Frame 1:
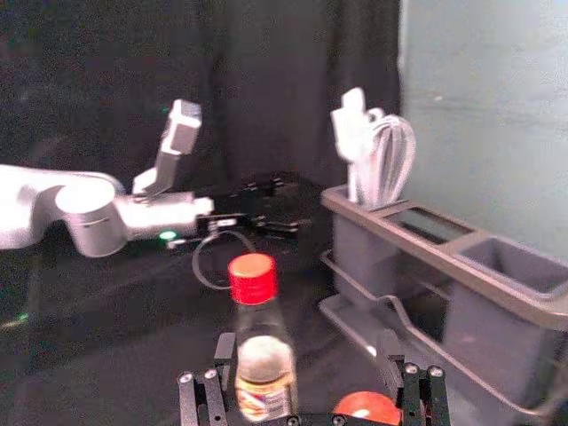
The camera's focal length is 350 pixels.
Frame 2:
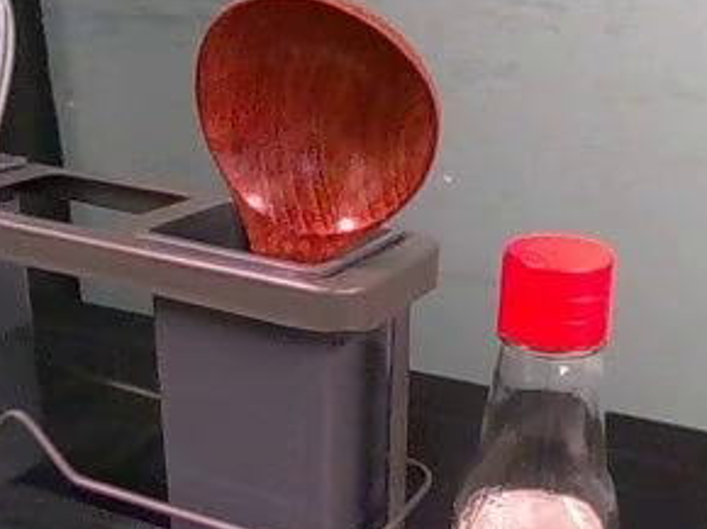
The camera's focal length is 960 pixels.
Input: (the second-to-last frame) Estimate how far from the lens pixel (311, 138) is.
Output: Around 94.5cm.
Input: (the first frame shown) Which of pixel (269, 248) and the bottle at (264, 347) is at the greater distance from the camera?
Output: I think pixel (269, 248).
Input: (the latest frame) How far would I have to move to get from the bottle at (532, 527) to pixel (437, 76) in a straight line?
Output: Around 62.3cm.
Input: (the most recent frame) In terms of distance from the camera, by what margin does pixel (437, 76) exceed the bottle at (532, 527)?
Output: About 57.8cm.
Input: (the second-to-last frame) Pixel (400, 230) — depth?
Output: Estimated at 28.4cm.
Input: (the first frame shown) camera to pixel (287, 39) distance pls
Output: It's about 81.9cm away.
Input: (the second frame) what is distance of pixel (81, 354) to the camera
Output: It's roughly 64.0cm from the lens.
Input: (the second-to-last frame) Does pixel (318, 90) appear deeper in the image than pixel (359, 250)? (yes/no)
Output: Yes.
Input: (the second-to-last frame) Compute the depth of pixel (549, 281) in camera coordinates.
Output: It's about 23.5cm away.
